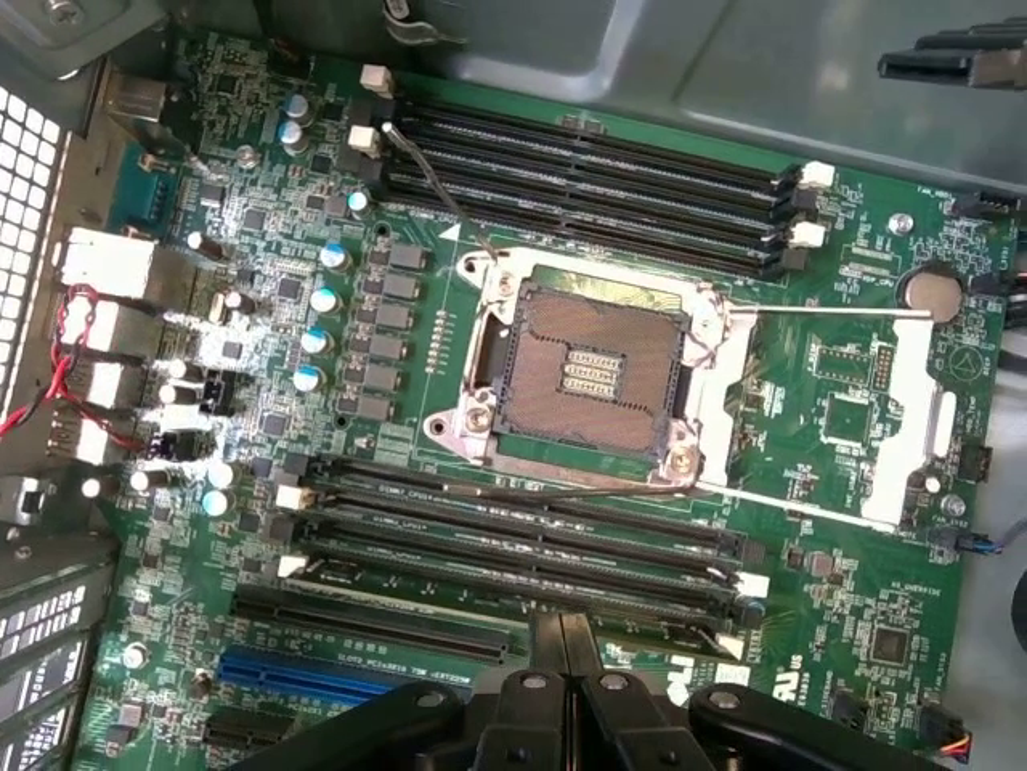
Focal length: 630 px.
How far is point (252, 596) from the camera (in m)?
0.207
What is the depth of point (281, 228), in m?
0.217
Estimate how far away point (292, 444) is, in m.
0.214
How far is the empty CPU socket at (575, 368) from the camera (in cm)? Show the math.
Real size ≈ 5.9 cm
Opposite edges: (507, 355), (674, 387)
Size in the image = √((674 - 507)² + (387 - 355)²) = 170 px
Distance from the camera = focal length · real size / size in the image = 630 · 5.9 / 170 = 21.9 cm
